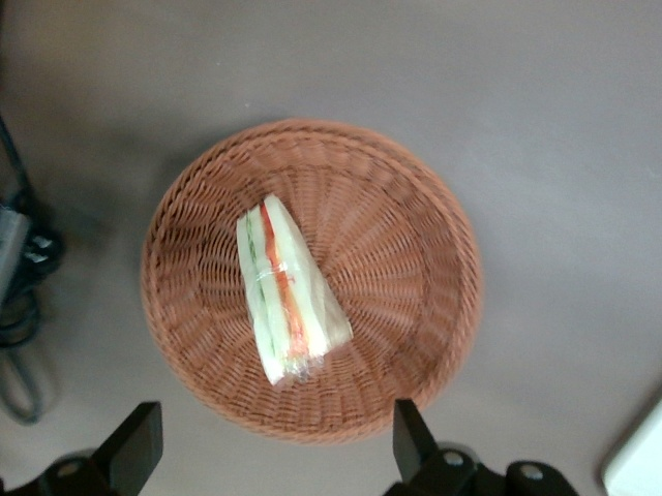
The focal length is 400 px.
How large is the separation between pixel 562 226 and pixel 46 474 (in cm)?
40.6

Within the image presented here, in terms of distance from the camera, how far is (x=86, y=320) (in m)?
0.418

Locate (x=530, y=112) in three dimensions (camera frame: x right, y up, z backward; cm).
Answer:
(17.3, 12.5, -35.2)

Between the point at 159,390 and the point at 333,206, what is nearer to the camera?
the point at 333,206

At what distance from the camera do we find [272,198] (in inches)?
13.51

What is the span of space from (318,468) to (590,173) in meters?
0.415

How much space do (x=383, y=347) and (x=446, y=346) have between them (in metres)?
0.064

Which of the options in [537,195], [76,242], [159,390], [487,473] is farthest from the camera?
[159,390]

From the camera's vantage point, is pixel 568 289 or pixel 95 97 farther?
pixel 568 289

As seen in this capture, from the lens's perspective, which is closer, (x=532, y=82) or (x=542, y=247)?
(x=532, y=82)

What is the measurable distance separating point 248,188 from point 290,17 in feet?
0.494

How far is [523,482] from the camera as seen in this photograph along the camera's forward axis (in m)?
0.095

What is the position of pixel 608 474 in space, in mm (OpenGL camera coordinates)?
(299, -242, -435)

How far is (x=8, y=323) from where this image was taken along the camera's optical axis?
1.334 feet

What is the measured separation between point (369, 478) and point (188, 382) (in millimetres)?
239

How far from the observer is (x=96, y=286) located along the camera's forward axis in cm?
40.8

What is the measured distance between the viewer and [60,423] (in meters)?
0.451

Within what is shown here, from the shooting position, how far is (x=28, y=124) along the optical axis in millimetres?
370

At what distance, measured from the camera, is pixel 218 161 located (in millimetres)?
316

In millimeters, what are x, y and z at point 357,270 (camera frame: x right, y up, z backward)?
(22, -16, -375)

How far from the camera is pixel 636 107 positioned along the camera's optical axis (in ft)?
1.143

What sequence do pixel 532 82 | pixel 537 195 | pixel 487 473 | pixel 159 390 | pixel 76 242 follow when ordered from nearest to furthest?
pixel 487 473 → pixel 532 82 → pixel 537 195 → pixel 76 242 → pixel 159 390

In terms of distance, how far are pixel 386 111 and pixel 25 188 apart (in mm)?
348
